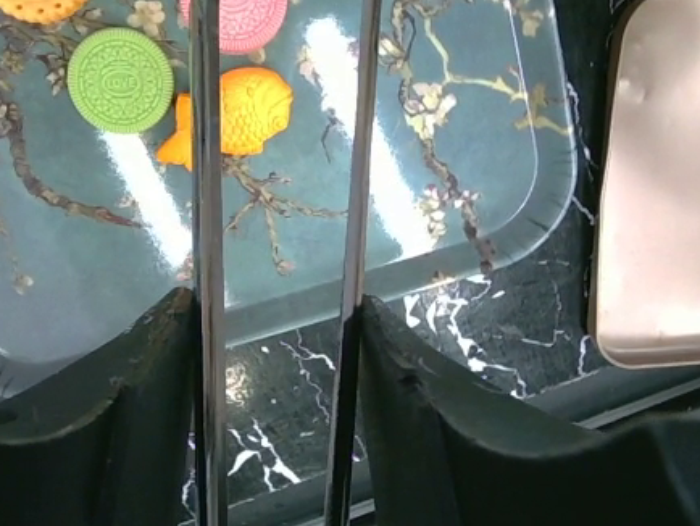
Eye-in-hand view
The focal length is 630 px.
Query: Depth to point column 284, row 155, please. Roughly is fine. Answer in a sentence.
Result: From where the picture was taken, point column 284, row 155 is about 281 mm away.
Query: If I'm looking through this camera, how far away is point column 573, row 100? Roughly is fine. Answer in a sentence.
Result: Point column 573, row 100 has a depth from the camera of 300 mm.
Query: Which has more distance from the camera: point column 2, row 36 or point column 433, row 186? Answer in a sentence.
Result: Of point column 433, row 186 and point column 2, row 36, the one sitting further away is point column 433, row 186.
